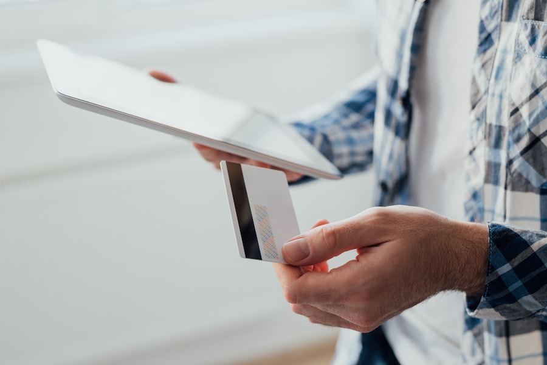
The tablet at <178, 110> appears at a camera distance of 64.8 cm.
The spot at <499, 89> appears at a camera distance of 60.3 cm.
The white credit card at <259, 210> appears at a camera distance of 55.6 cm.
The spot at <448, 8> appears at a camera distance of 66.2 cm.
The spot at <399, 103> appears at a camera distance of 70.0 cm.
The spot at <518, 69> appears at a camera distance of 58.4 cm.
